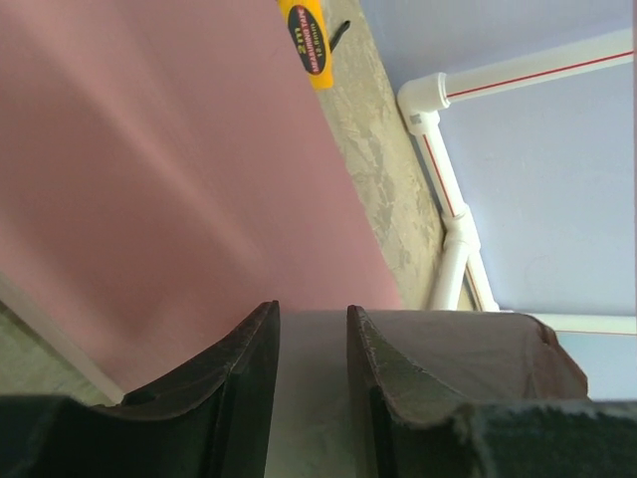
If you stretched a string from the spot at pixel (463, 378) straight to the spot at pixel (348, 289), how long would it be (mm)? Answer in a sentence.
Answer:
The 3D distance between the spot at pixel (463, 378) and the spot at pixel (348, 289) comes to 136 mm.
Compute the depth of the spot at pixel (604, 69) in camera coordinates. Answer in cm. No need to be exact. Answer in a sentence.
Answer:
The estimated depth of the spot at pixel (604, 69) from the camera is 35 cm.
